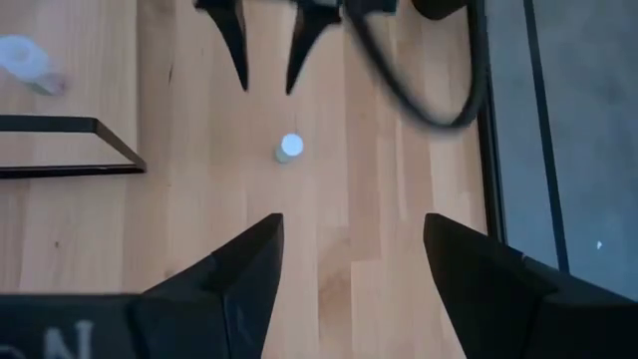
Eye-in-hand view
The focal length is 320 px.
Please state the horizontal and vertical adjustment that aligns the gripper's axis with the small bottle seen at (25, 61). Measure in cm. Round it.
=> left 27 centimetres, then up 5 centimetres
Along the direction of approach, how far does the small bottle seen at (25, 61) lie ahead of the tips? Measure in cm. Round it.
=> 20 centimetres
